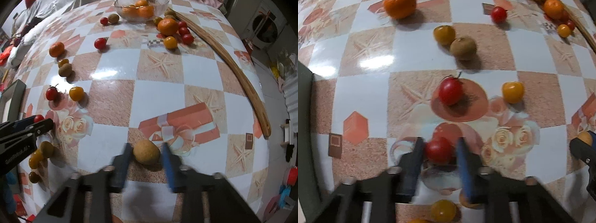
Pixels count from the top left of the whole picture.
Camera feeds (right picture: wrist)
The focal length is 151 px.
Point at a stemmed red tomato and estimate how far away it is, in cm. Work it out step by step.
Pixel: (450, 91)
Edge pixels: (446, 77), (453, 105)
Size in the image = sqrt((453 - 446)^2 + (105 - 77)^2) = 29 px
Actual size: about 2.4 cm
Distance from the camera = focal length * actual size / size in the image = 151 * 2.4 / 29 = 12.5 cm
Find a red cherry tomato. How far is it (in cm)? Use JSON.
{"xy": [438, 150], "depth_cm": 10.5}
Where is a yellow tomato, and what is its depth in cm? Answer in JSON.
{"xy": [512, 92], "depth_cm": 12.3}
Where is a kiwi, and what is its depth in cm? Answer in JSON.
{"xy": [462, 48], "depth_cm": 12.7}
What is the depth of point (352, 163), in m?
0.12
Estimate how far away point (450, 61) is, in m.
0.15
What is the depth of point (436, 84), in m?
0.14
